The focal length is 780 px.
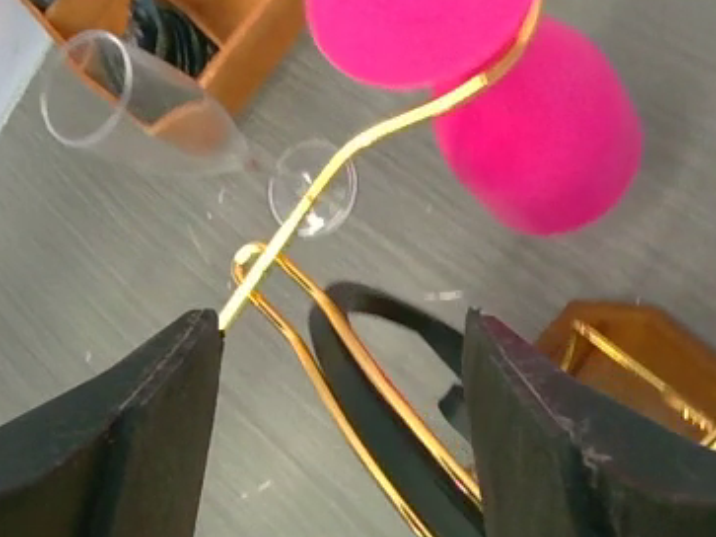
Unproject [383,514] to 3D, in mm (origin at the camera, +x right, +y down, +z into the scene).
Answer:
(16, 149, 478)

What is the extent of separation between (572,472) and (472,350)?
62 millimetres

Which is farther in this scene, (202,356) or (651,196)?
(651,196)

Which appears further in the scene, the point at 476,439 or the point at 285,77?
the point at 285,77

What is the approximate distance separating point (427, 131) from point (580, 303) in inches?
5.80

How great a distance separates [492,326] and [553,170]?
0.557 feet

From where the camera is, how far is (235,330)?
54.3 cm

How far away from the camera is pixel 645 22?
44.8 centimetres

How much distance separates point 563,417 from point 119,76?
32.0cm

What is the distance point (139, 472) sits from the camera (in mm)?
97

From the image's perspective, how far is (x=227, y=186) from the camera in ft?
1.844

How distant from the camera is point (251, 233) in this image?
54.7cm

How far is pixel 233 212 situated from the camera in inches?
21.93

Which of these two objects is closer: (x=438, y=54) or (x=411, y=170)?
(x=438, y=54)

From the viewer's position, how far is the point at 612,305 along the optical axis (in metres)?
0.432

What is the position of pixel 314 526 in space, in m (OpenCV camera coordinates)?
(-0.027, 0.163, 0.497)

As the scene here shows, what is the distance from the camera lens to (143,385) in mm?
105

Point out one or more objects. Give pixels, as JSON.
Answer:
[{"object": "pink wine glass", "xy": [535, 129]}]
